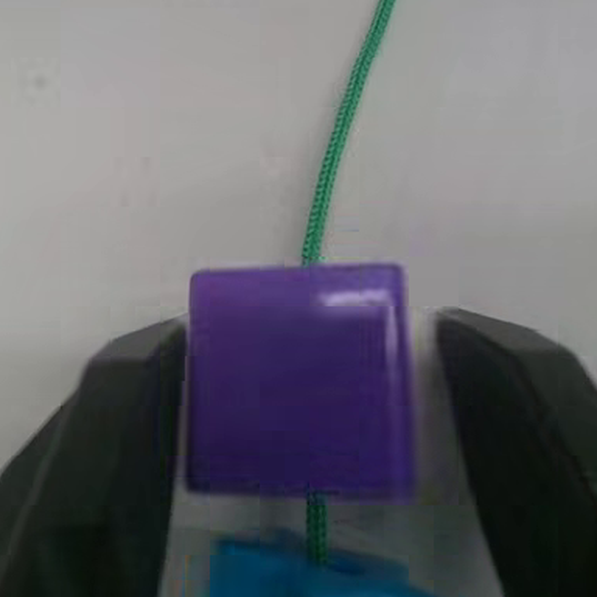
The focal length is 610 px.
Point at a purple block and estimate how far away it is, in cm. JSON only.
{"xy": [299, 383], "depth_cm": 8.1}
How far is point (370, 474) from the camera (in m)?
0.08
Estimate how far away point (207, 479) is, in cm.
8.4
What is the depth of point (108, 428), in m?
0.07
